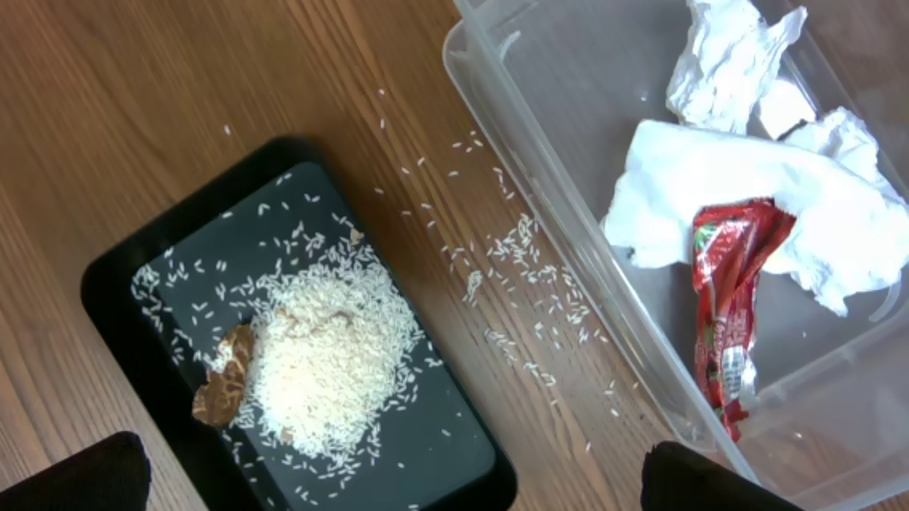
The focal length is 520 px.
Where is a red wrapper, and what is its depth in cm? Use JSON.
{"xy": [727, 295], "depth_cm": 29.5}
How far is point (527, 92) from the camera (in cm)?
33.6
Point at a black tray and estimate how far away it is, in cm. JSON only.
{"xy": [447, 468], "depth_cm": 36.0}
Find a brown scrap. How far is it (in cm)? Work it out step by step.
Position in the image: (221, 390)
Opposite edges: (207, 425), (247, 324)
Apparent size = √((247 - 207)² + (425 - 324)²) = 109 px
Physical size ≈ 7.2 cm
Distance = focal length · physical size / apparent size = 520 · 7.2 / 109 = 34.3 cm
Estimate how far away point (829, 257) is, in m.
0.296
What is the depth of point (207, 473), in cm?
36.1
